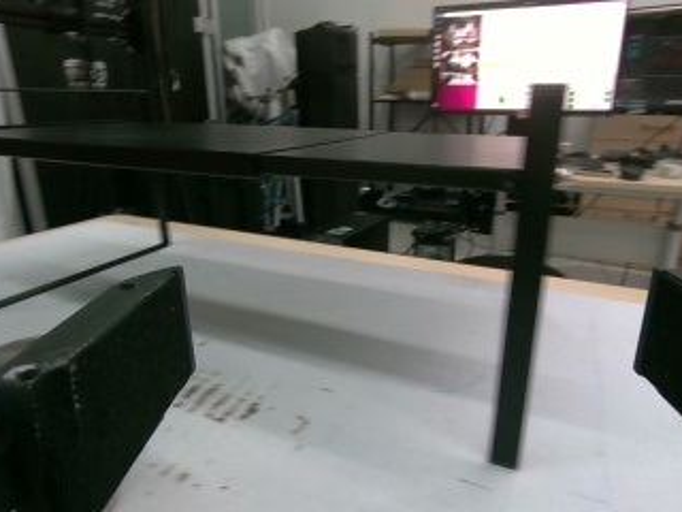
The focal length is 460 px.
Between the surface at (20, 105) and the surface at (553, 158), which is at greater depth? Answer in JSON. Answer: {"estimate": "surface at (20, 105)"}
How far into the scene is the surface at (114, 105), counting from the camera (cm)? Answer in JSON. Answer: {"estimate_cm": 203}
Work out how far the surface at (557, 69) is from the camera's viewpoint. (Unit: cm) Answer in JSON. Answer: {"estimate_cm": 144}
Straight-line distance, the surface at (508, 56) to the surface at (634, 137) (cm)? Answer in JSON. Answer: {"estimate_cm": 99}
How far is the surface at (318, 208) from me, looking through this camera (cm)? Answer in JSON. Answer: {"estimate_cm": 261}
